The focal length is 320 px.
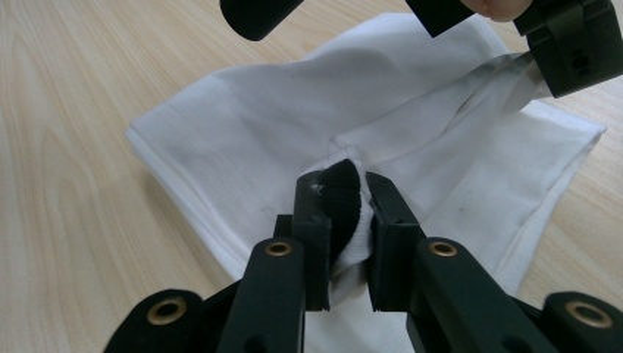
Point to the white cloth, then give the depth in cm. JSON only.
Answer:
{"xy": [294, 94], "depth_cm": 19.3}

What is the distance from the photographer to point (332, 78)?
195mm

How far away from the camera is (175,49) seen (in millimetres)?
246

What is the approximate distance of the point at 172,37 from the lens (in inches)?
10.06

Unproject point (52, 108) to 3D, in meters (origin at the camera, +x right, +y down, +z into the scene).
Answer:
(-0.177, -0.047, 0.217)

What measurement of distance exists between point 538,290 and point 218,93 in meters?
0.191

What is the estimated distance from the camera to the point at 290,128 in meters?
0.183

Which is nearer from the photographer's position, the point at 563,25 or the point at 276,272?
the point at 276,272

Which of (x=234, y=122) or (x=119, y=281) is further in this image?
(x=234, y=122)

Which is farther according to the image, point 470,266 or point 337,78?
point 337,78

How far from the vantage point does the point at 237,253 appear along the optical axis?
5.04 inches

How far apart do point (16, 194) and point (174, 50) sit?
139 mm

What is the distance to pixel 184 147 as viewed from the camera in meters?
0.177

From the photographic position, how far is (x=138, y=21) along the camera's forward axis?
0.275 metres

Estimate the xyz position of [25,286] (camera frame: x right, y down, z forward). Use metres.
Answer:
(-0.131, 0.050, 0.146)

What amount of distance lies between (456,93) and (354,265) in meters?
0.119

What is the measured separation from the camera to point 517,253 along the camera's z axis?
0.135m

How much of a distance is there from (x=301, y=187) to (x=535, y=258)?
10.9 centimetres
